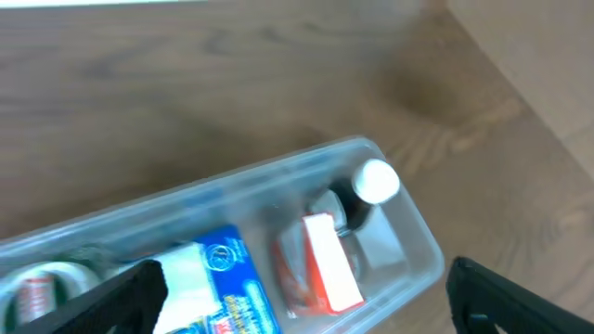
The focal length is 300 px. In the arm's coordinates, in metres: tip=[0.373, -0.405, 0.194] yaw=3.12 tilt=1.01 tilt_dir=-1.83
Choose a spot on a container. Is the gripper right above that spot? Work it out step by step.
Container: pixel (256, 198)
Where the gripper would land: (223, 308)
Gap right in the image ≈ 0.019 m
Gap up in the image ≈ 0.096 m
Image right, in the arm's axes = (cos(yaw), sin(yaw)) = (cos(3.12), sin(3.12)) = (-1.000, 0.022)
Image up, in the arm's axes = (-sin(yaw), cos(yaw)) = (-0.022, -1.000)
Move = gap right × image right + gap up × image up = 0.019 × (-1.000, 0.022) + 0.096 × (-0.022, -1.000) = (-0.021, -0.096) m
New position = tip + move = (0.373, -0.405) + (-0.021, -0.096) = (0.352, -0.501) m
Distance to move = √((-0.021)² + (-0.096)²) = 0.098 m
Lined up (within 0.02 m)? 0.098 ≥ 0.02, so no
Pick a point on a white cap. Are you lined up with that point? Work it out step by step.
White cap: pixel (376, 180)
Where the gripper would land: (223, 308)
Gap right in the image ≈ 0.094 m
Gap up in the image ≈ 0.089 m
Image right, in the arm's axes = (cos(yaw), sin(yaw)) = (cos(3.12), sin(3.12)) = (-1.000, 0.022)
Image up, in the arm's axes = (-sin(yaw), cos(yaw)) = (-0.022, -1.000)
Move = gap right × image right + gap up × image up = 0.094 × (-1.000, 0.022) + 0.089 × (-0.022, -1.000) = (-0.096, -0.087) m
New position = tip + move = (0.373, -0.405) + (-0.096, -0.087) = (0.277, -0.492) m
Distance to move = √((-0.096)² + (-0.087)²) = 0.130 m
Lined up (within 0.02 m)? 0.130 ≥ 0.02, so no
